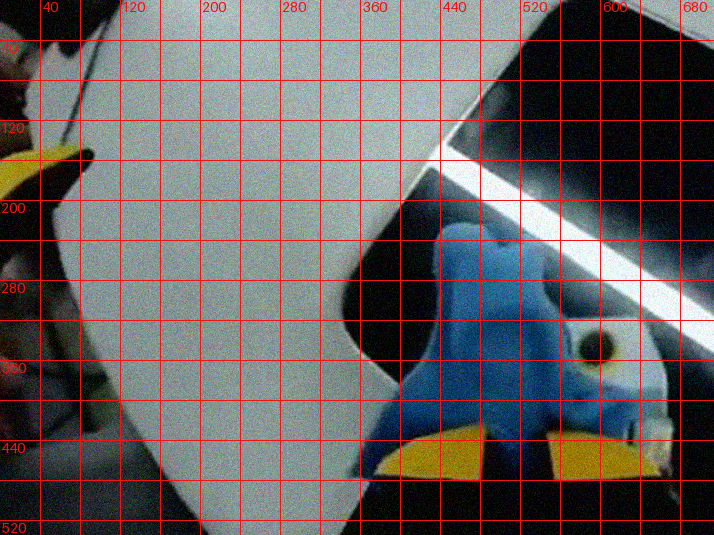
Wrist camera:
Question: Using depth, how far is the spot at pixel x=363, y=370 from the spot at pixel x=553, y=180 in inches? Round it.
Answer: 4 in.

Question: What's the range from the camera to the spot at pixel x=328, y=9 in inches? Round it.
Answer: 8 in.

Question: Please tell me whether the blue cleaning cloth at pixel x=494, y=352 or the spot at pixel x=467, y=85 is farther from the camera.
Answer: The spot at pixel x=467, y=85.

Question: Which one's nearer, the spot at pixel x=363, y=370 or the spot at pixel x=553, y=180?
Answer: The spot at pixel x=553, y=180.

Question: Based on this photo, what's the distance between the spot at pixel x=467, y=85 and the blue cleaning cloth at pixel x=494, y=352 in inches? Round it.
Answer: 4 in.

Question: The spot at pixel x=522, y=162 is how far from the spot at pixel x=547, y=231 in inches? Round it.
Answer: 1 in.

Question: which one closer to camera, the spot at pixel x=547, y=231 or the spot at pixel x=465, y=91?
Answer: The spot at pixel x=547, y=231.

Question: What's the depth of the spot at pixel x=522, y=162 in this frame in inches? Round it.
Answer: 6 in.

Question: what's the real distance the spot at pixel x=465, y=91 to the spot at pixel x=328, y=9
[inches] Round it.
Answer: 4 in.

